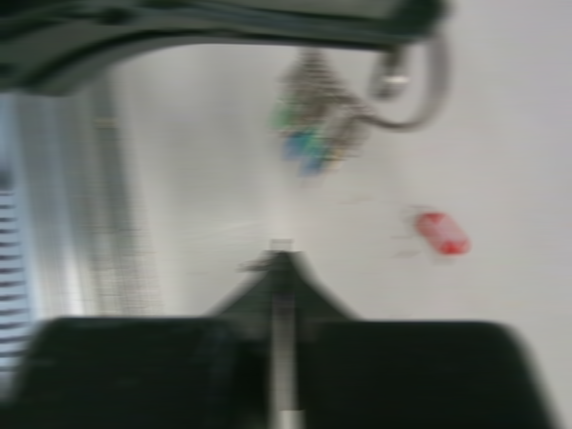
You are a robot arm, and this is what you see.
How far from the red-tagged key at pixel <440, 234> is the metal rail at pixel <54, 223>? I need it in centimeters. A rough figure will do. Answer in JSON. {"result_cm": 35}
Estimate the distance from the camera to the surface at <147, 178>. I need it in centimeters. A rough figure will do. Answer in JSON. {"result_cm": 31}
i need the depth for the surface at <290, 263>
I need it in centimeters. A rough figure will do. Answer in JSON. {"result_cm": 13}
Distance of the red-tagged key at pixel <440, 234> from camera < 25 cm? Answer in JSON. {"result": false}
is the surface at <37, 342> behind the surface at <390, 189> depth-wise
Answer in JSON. {"result": false}
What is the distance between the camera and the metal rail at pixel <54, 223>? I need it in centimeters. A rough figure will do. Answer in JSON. {"result_cm": 29}
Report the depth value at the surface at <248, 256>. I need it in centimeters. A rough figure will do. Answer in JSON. {"result_cm": 31}
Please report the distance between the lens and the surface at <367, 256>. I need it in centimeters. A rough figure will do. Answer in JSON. {"result_cm": 32}
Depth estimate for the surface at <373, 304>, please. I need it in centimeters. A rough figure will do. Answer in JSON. {"result_cm": 32}
